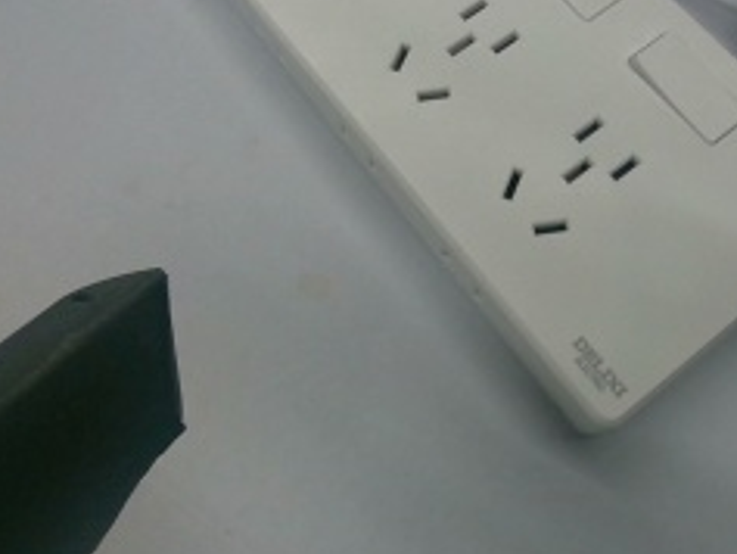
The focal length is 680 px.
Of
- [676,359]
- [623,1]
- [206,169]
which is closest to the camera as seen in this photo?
[676,359]

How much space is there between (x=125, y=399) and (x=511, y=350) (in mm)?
107

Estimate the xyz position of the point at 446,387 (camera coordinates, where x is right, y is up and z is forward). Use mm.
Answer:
(20, -27, 168)

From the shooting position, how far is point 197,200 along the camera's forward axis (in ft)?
0.626

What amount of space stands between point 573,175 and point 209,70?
11.3 cm

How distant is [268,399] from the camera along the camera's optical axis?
174 mm

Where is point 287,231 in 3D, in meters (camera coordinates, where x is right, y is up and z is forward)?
(-0.021, 0.012, 0.185)

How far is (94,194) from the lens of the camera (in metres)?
0.196

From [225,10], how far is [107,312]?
0.155 meters

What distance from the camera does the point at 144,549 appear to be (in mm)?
169

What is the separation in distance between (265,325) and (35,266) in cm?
6.6

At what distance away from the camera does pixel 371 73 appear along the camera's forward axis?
0.167 meters

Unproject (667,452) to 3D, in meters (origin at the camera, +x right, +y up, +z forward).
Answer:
(0.072, -0.042, 0.157)

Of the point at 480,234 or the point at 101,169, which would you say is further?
the point at 101,169

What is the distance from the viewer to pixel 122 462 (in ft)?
0.269

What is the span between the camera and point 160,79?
0.668 feet

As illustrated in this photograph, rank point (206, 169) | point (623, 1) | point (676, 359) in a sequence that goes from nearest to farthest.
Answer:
1. point (676, 359)
2. point (623, 1)
3. point (206, 169)

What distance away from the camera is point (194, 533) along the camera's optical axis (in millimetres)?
168

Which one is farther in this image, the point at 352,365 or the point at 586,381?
the point at 352,365

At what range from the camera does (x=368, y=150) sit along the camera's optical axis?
0.543ft

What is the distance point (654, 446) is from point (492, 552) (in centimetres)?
4.6

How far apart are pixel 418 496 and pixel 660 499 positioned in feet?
0.188

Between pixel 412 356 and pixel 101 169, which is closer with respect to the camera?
pixel 412 356
